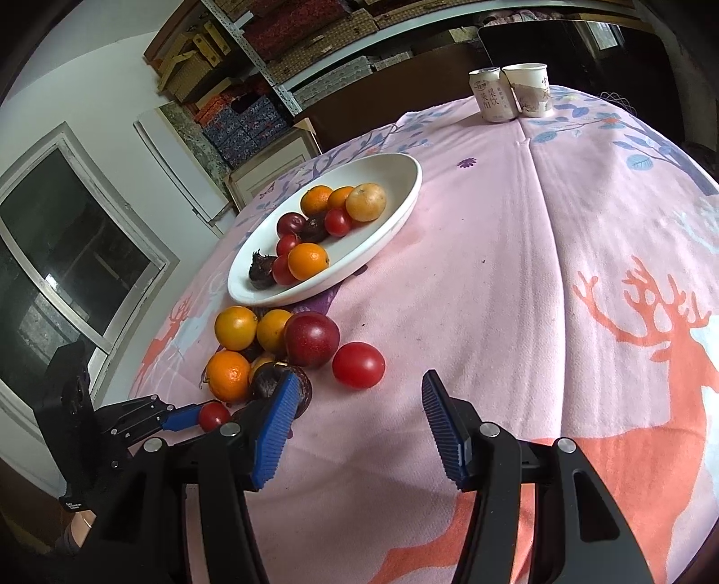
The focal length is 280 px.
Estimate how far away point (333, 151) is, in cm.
60.1
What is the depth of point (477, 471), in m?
0.064
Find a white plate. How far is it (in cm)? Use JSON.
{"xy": [398, 173], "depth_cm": 29.2}
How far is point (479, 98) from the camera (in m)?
0.312
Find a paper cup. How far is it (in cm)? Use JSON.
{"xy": [533, 102], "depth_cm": 26.3}
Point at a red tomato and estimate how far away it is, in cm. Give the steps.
Pixel: (358, 364)
Endpoints: (335, 354), (382, 377)
Size in pixels = √((382 − 335)² + (377 − 354)²) = 52 px
Physical size ≈ 3.1 cm
Distance = focal length × physical size ÷ size in pixels = 280 × 3.1 ÷ 52 = 16.7 cm
